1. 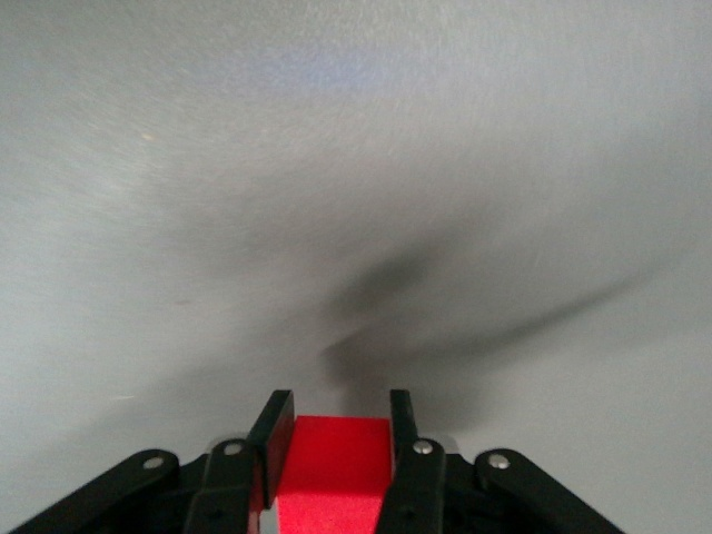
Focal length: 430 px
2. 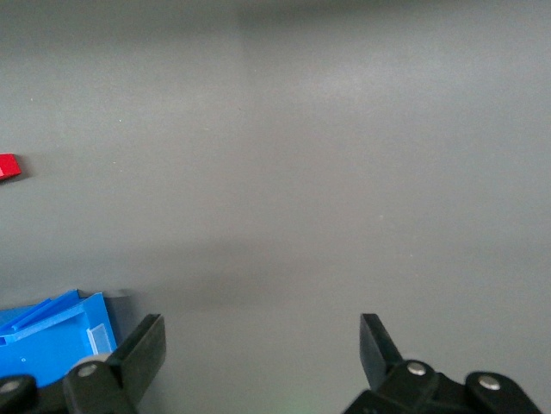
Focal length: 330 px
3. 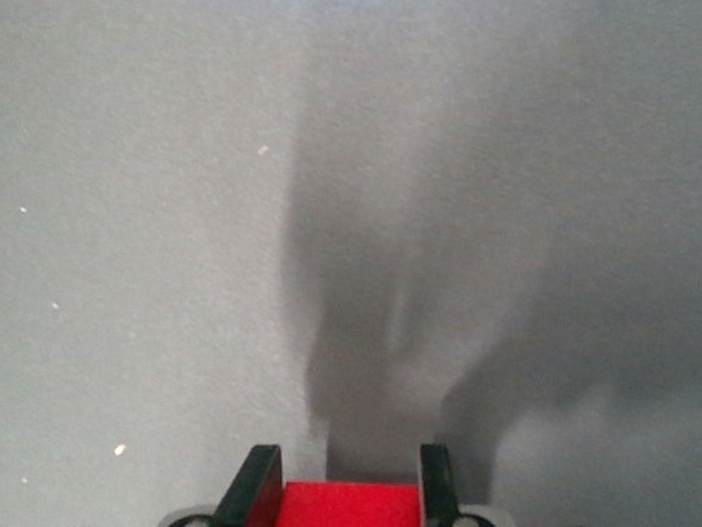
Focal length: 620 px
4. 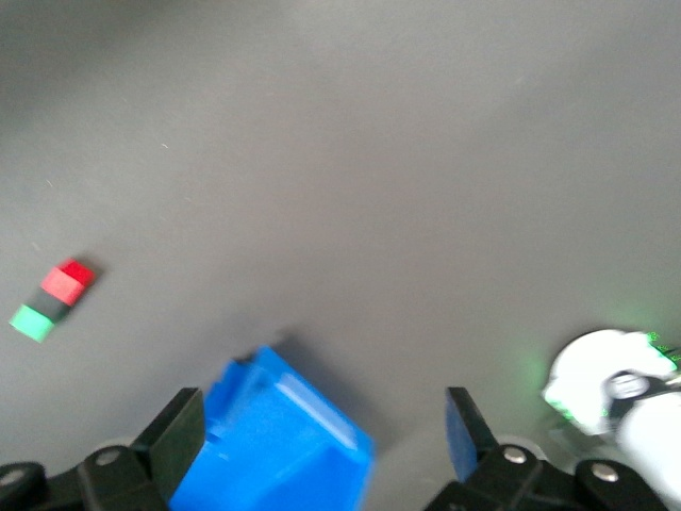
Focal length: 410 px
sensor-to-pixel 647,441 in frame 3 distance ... 15.6 centimetres
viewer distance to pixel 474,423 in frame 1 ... 18.7 centimetres
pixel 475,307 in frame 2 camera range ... 58.2 centimetres
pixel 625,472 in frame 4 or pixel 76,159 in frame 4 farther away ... pixel 76,159 in frame 4
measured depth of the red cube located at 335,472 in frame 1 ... 13.1 centimetres
